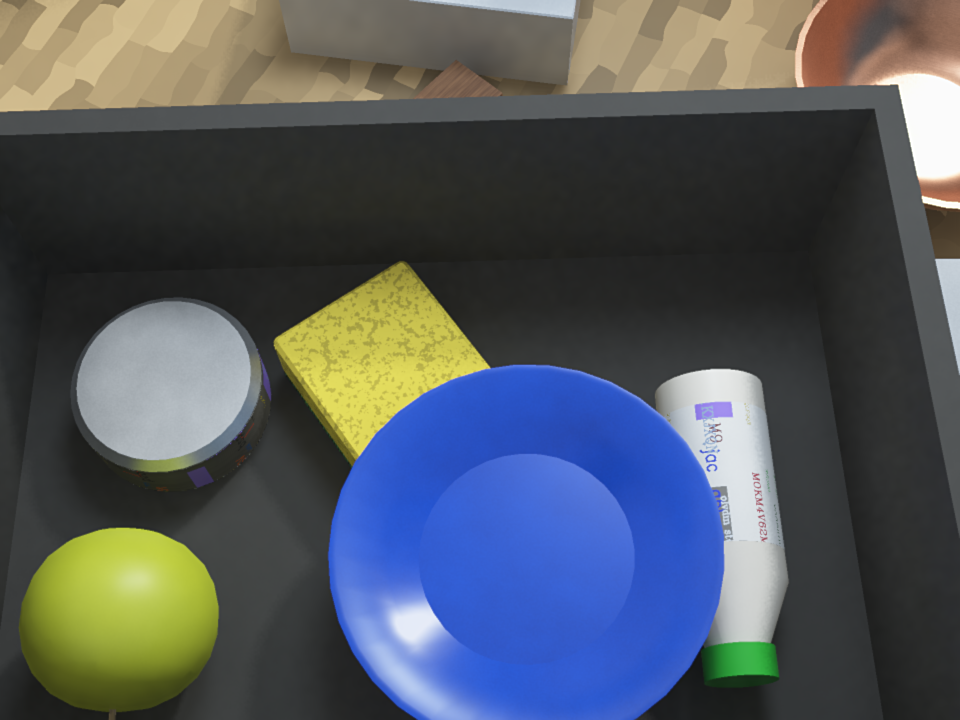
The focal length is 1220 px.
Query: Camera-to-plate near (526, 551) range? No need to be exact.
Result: 501 mm
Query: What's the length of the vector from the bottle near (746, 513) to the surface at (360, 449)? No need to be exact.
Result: 165 mm
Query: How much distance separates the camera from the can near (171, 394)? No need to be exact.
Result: 539 mm
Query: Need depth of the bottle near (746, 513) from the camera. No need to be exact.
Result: 501 mm
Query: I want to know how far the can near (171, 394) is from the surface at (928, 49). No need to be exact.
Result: 430 mm
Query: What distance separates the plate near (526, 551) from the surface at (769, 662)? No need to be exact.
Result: 106 mm
